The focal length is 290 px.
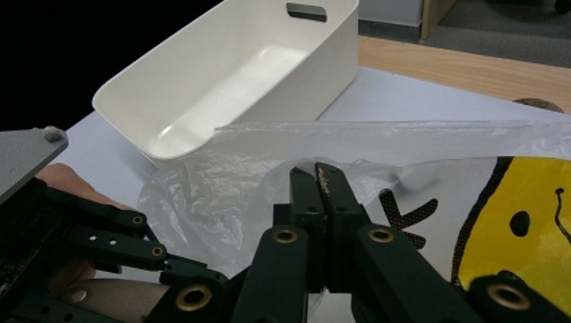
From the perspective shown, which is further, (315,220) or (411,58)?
(411,58)

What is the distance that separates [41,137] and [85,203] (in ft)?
0.180

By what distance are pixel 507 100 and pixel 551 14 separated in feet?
4.772

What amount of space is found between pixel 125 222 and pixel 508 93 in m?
0.391

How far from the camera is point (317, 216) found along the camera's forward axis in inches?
3.06

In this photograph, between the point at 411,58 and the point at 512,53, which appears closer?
the point at 411,58

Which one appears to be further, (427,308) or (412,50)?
(412,50)

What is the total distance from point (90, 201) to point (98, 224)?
14mm

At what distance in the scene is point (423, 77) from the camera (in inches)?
14.61

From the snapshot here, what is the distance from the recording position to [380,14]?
1.422m

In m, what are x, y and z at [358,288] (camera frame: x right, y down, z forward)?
(0.018, 0.031, 0.070)

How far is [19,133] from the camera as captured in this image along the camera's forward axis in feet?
0.369

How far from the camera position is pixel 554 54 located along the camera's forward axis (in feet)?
3.691

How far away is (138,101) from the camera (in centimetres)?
36.6

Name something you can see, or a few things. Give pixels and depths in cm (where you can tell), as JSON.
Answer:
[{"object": "bin", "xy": [222, 81], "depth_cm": 44.2}, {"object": "bag", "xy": [377, 144]}]

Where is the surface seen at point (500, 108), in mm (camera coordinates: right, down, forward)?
(218, -53, 293)

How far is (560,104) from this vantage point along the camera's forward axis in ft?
0.983

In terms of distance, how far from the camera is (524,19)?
129.0cm
